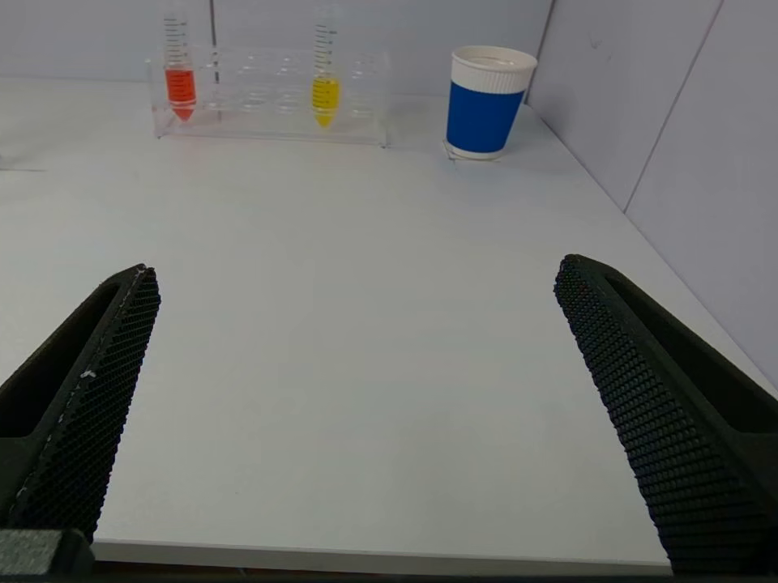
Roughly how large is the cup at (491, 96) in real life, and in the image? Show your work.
True size ≈ 10.7 cm
Edges: (486, 159), (495, 47)
Apparent size = √((495 − 486)² + (159 − 47)²) = 112 px
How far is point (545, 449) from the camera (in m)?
0.254
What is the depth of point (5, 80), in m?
0.663
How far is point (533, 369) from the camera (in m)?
0.296
